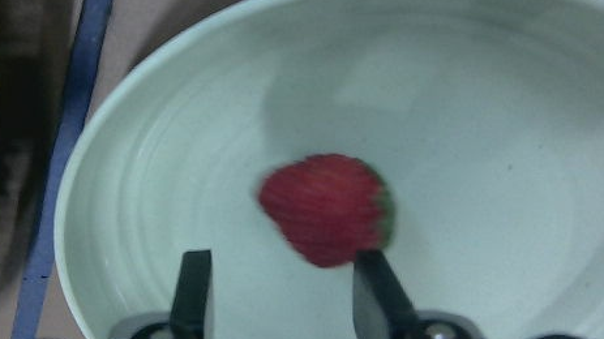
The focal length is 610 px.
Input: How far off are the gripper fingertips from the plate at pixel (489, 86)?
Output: Distance is 73 mm.
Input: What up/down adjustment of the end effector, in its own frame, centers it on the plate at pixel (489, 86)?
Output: It's 51 mm up.
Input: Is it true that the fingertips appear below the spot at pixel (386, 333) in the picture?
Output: No.
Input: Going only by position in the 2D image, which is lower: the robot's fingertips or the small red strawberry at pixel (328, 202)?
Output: In the 2D image, the robot's fingertips appear lower than the small red strawberry at pixel (328, 202).
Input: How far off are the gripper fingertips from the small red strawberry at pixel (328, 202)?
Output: Distance is 31 mm.
